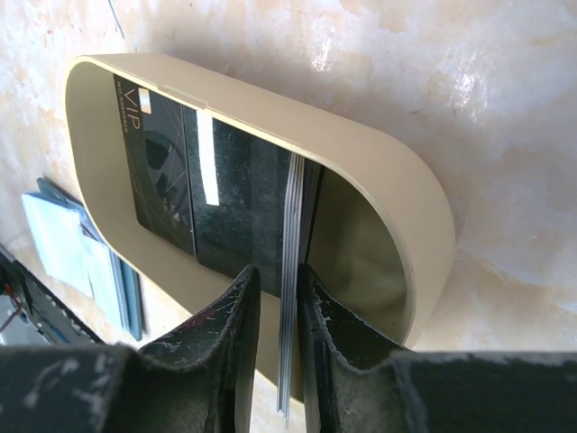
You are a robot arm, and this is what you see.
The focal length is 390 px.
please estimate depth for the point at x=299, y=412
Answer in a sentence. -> The point at x=299, y=412 sits about 23 cm away.
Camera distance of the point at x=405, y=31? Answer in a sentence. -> Its depth is about 12 cm.
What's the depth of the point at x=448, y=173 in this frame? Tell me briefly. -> Depth: 13 cm.
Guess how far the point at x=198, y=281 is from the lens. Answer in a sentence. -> The depth is 20 cm.
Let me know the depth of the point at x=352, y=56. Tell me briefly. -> Maybe 13 cm.
